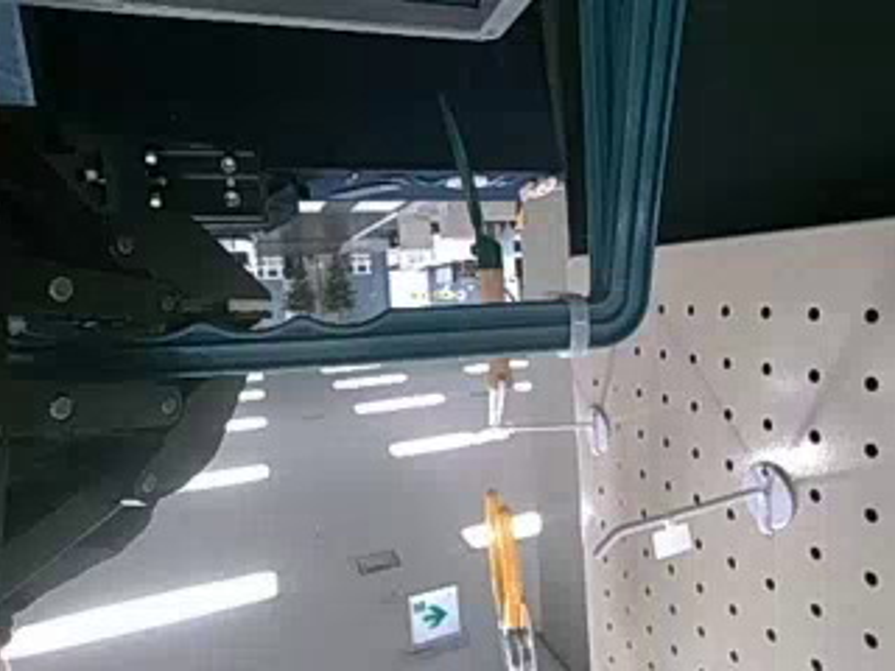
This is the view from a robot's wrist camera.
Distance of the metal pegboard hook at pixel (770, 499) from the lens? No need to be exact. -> 31 centimetres.
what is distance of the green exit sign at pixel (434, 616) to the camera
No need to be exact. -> 302 centimetres.
